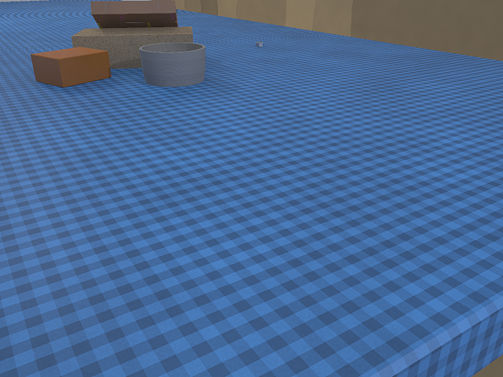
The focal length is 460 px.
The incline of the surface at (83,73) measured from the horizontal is 90°.
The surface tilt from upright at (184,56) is 1°.
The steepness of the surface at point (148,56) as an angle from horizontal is 89°.
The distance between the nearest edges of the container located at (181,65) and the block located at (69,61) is 3.4 cm.
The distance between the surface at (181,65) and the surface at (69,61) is 9.9 cm.
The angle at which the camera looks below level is 26°.
